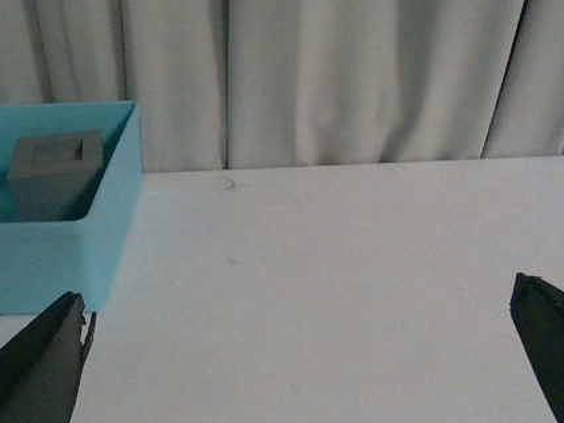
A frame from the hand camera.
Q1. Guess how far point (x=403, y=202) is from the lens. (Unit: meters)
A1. 0.613 m.

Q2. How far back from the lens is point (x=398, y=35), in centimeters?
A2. 59.6 cm.

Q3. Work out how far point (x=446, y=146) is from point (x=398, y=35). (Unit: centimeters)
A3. 16.2 cm.

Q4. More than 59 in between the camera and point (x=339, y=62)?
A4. No.

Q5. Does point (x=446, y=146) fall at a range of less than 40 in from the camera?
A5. Yes.

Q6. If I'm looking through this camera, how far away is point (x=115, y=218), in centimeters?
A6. 48.4 cm.

